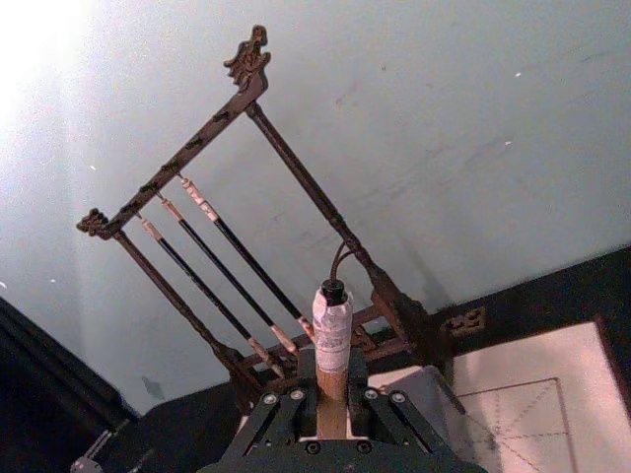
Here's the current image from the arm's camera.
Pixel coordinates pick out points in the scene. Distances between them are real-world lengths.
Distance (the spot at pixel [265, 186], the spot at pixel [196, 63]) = 16.4 cm
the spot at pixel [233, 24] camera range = 40.8 cm
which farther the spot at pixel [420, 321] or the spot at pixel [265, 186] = the spot at pixel [265, 186]
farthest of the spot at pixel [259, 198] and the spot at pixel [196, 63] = the spot at pixel [259, 198]
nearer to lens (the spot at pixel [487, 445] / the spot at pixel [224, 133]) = the spot at pixel [487, 445]
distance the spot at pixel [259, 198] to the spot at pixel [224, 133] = 9.3 cm
